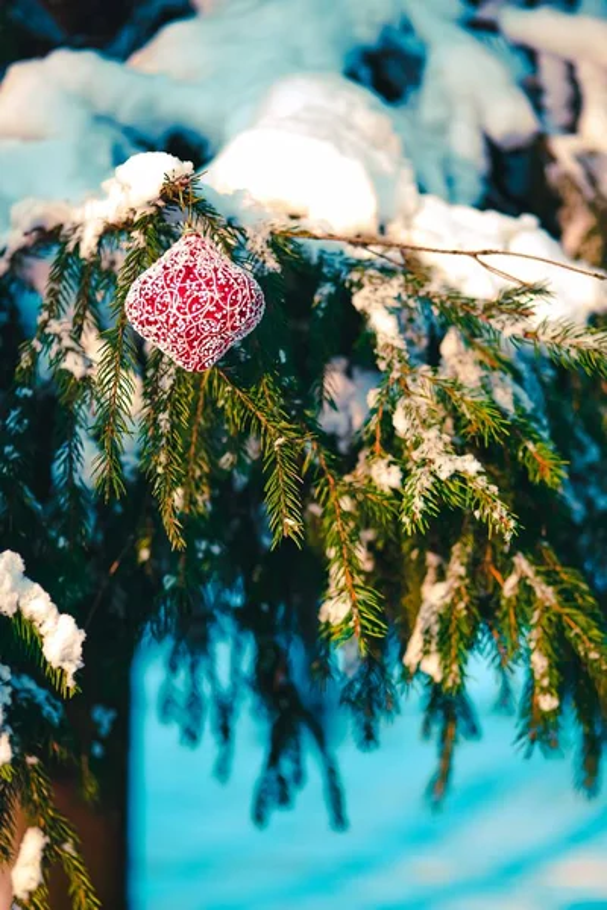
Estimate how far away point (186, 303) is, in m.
1.493
